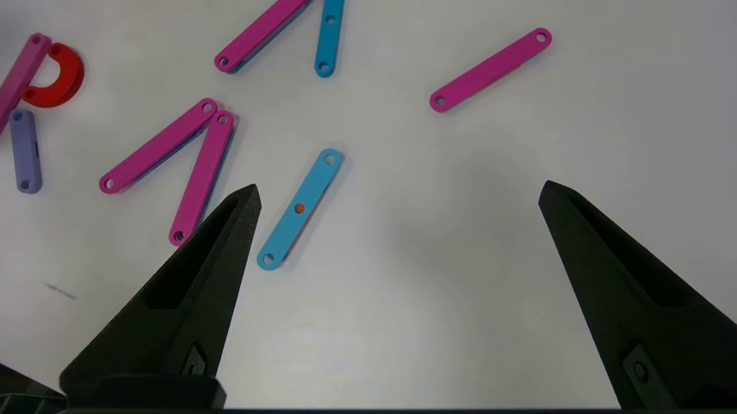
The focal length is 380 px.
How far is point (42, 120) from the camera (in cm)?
36.5
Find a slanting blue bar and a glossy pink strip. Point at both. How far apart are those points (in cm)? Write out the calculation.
Slanting blue bar: at (272, 255), depth ≈ 32.3 cm
Glossy pink strip: at (170, 138), depth ≈ 34.1 cm
Gap across the image ≈ 14.4 cm
Depth gap = 34.1 - 32.3 = 1.8 cm
Straight-line distance = √(gap across the image² + depth gap²) = √(14.4² + 1.8²) = 14.5 cm
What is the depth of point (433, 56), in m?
0.356
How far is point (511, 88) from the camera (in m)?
0.346
